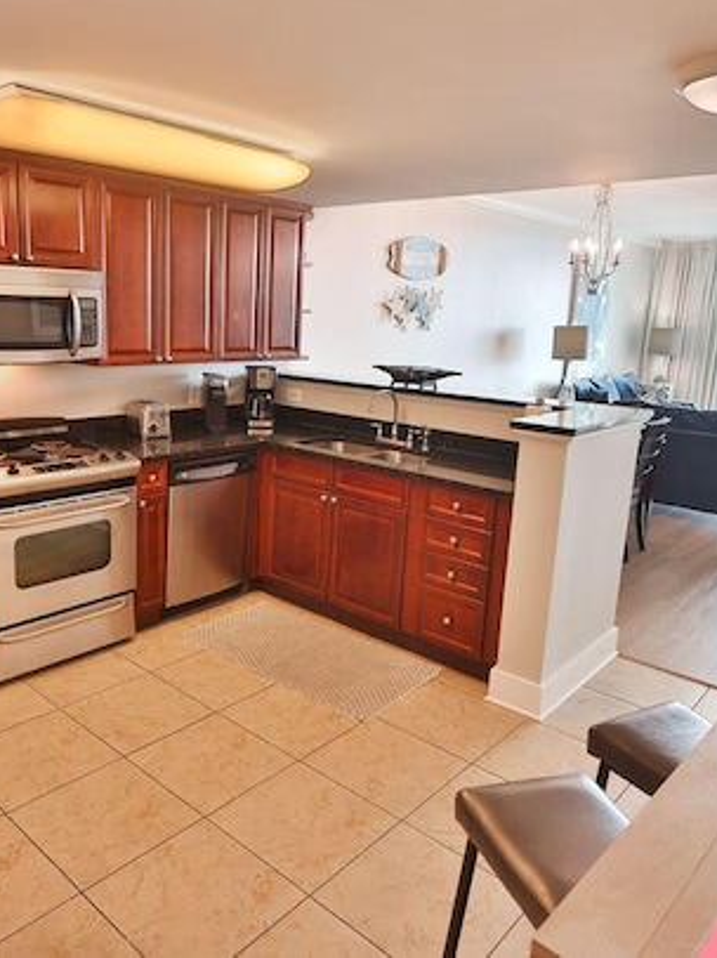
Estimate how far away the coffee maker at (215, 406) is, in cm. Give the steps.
Edges: (215, 372), (213, 432)
Real size ≈ 35.8 cm
Size in pixels = √((215 − 213)² + (432 − 372)²) = 60 px
Focal length ≈ 740 px
Depth = focal length × real size ÷ size in pixels = 740 × 35.8 ÷ 60 = 441.5 cm
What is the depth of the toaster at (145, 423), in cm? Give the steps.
Edges: (126, 420), (171, 420)
Real size ≈ 24.4 cm
Size in pixels = 171 − 126 = 45 px
Depth = focal length × real size ÷ size in pixels = 740 × 24.4 ÷ 45 = 401.2 cm
